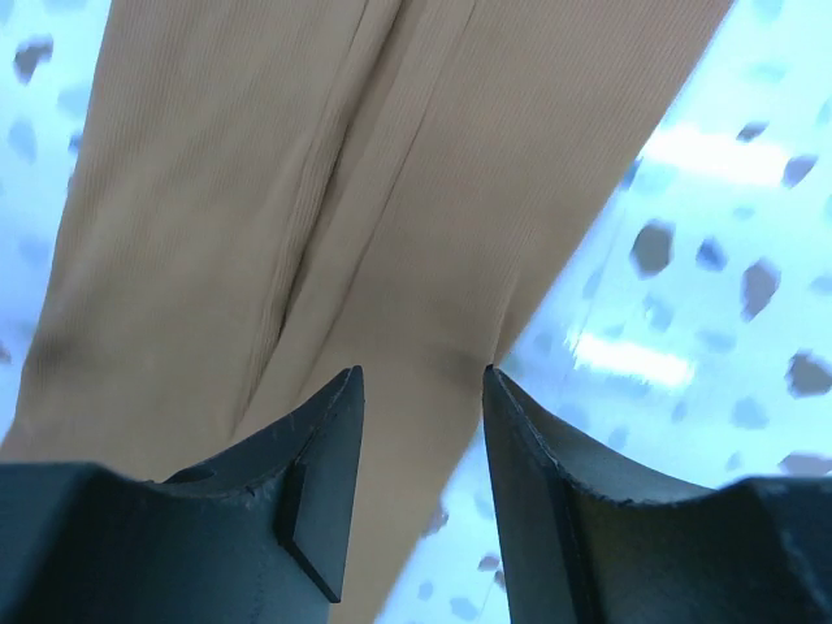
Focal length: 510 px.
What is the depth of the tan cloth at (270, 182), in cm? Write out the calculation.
Actual span ~ 18.7 cm
Endpoints: (93, 96), (531, 310)
Span in pixels = sqrt((531 - 93)**2 + (310 - 96)**2) = 487 px
Distance from the camera = focal length * actual span / span in pixels = 510 * 18.7 / 487 = 19.6 cm
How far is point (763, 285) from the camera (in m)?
0.18
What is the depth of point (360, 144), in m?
0.19
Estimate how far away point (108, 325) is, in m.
0.22
